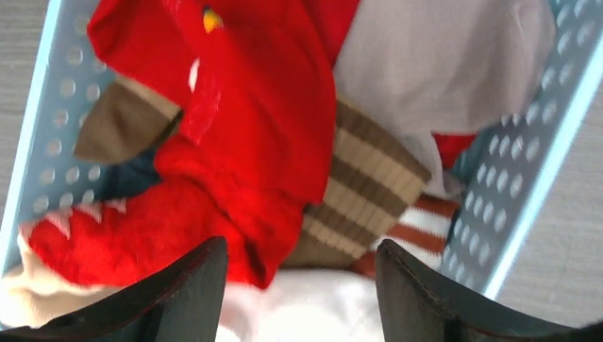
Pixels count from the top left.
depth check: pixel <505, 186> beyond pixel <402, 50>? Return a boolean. False
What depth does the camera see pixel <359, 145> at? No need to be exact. 20 centimetres.
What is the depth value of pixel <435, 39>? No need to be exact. 20 centimetres.
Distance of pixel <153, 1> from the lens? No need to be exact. 18 centimetres.
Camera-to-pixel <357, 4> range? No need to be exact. 21 centimetres.
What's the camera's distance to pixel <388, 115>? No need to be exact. 20 centimetres.
